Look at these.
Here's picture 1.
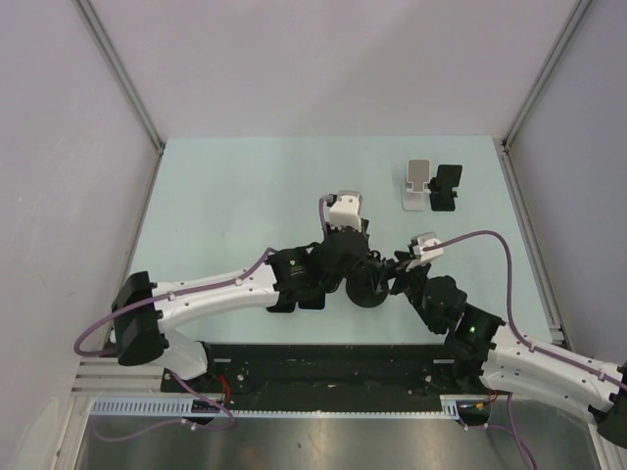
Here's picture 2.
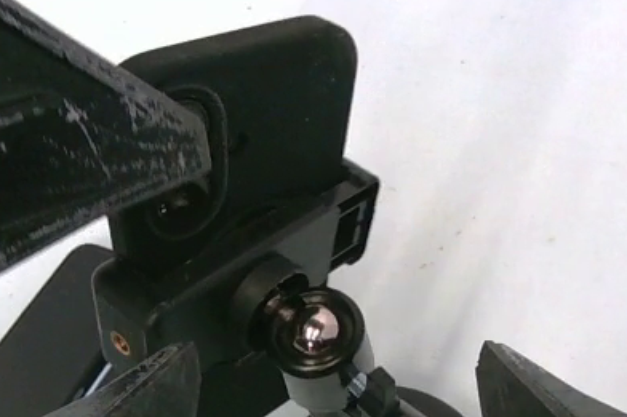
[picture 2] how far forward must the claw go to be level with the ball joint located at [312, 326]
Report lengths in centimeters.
~1.5 cm.
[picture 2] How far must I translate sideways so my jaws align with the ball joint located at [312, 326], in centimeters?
Left 0.6 cm.
